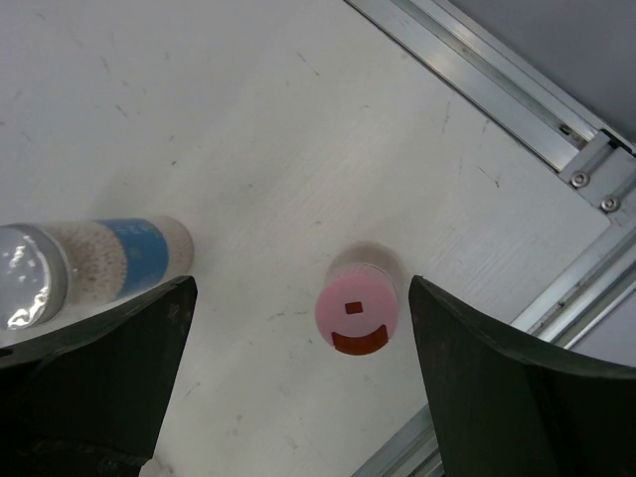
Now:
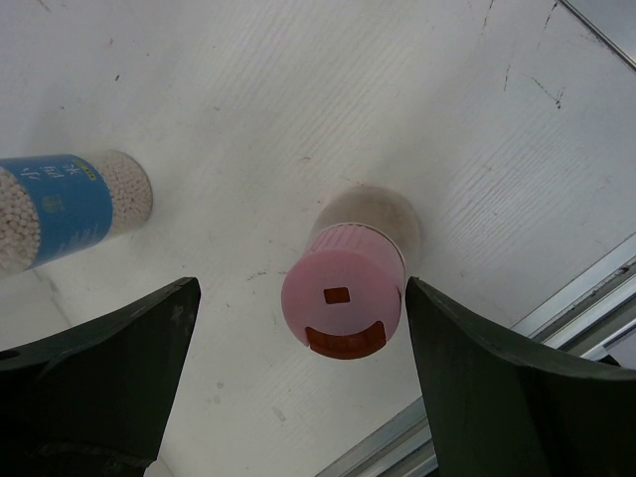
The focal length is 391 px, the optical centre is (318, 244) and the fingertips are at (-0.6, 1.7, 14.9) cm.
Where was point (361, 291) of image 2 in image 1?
[370, 304]
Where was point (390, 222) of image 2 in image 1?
[385, 266]
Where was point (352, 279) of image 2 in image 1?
[364, 296]
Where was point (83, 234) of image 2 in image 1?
[149, 277]
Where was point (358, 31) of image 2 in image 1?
[356, 134]
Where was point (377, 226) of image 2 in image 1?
[377, 265]
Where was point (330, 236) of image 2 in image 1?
[345, 271]
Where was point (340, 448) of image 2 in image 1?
[347, 471]
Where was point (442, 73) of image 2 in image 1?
[416, 163]
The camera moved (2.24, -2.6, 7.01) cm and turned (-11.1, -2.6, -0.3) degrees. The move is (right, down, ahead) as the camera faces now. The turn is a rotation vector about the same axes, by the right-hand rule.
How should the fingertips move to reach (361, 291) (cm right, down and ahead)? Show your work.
Match in image 1: (370, 304)
Lens distortion: small
Corrected for the turn = (370, 304) rotated by (11.1, 2.6, 0.3) degrees = (387, 228)
Shift in y = 228 − 291 = -63 px
Pixels from centre = 228 − 244 = -16 px
Depth = (focal length × move down − pixels from centre × move ahead) / shift = (391 × (-2.6) − (-16) × 7.01) / (-63) = (-1016.6 − (-112.16)) / (-63) = -904.44 / (-63) = 14.4 cm
Right of the camera = (x − centre x) × depth / focal length = (361 − 318) × 14.4 / 391 = 1.6 cm
Down from the camera = (y − centre y) × depth / focal length = (291 − 244) × 14.4 / 391 = 1.7 cm
Offset = (right, down, depth) − fingertips = (1.6, 1.7, 14.4) − (-0.6, 1.7, 14.9) = (2.2, 0.0, -0.5) cm
Is that point where the fingertips would close? maybe
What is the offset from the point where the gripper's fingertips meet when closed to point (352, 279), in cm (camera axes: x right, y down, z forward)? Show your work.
Match in image 1: (364, 296)
Lens distortion: small
Corrected for the turn = (364, 296) rotated by (11.1, 2.6, 0.3) degrees = (382, 220)
Shift in y = 220 − 279 = -59 px
Pixels from centre = 220 − 244 = -24 px
Depth = (focal length × move down − pixels from centre × move ahead) / shift = (391 × (-2.6) − (-24) × 7.01) / (-59) = (-1016.6 − (-168.24)) / (-59) = -848.36 / (-59) = 14.4 cm
Right of the camera = (x − centre x) × depth / focal length = (352 − 318) × 14.4 / 391 = 1.3 cm
Down from the camera = (y − centre y) × depth / focal length = (279 − 244) × 14.4 / 391 = 1.3 cm
Offset = (right, down, depth) − fingertips = (1.3, 1.3, 14.4) − (-0.6, 1.7, 14.9) = (1.9, -0.4, -0.5) cm
Is that point where the fingertips would close? yes
